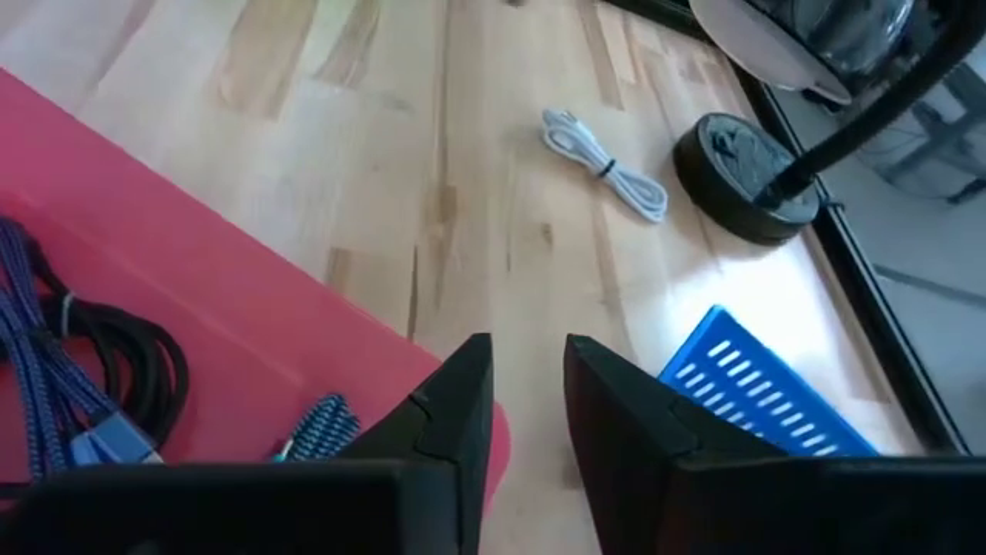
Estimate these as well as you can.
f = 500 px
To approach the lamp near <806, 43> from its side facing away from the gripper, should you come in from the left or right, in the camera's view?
Right

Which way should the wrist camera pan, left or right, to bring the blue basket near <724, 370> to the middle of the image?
Right

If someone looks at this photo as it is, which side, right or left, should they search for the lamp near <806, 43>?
Right

